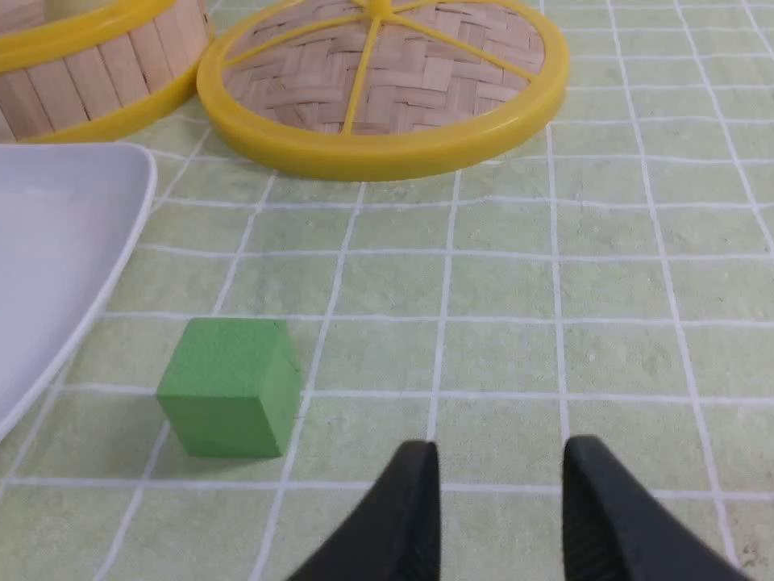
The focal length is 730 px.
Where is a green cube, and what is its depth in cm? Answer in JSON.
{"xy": [230, 382], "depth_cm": 23.7}
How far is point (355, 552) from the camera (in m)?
0.08
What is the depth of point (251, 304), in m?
0.32
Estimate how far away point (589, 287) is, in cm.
31.7
